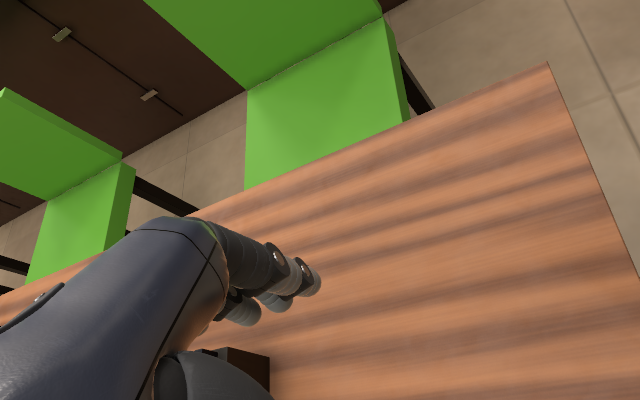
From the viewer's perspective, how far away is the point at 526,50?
5.128ft

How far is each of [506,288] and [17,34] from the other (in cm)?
229.2

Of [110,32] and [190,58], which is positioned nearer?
[110,32]

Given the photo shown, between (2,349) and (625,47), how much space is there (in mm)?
1680

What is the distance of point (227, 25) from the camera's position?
1268 millimetres

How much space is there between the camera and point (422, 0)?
1.942 m

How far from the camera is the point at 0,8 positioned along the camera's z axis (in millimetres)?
1923

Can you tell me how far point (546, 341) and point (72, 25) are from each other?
219.1cm

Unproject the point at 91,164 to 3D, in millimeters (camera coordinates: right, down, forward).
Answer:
(-863, -134, 1771)

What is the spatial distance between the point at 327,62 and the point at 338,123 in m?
0.231

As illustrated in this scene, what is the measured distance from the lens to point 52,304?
93mm

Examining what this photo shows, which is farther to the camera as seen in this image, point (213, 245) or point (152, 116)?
point (152, 116)

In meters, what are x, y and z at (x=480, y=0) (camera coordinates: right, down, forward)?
(0.605, -0.752, 1.766)

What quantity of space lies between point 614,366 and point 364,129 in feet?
2.557

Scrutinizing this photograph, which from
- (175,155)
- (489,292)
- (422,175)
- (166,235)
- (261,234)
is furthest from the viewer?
(175,155)

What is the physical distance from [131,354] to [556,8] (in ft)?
5.974

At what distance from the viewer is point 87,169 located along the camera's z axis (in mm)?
1797

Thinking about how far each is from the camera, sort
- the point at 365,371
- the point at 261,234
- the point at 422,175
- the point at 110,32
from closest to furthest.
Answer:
the point at 365,371 < the point at 422,175 < the point at 261,234 < the point at 110,32

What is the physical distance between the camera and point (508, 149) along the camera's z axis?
1.987 feet

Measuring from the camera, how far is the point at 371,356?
0.594m

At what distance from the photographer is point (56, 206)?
191.2 centimetres

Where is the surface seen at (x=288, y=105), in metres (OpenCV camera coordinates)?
(-0.090, -0.270, 1.337)
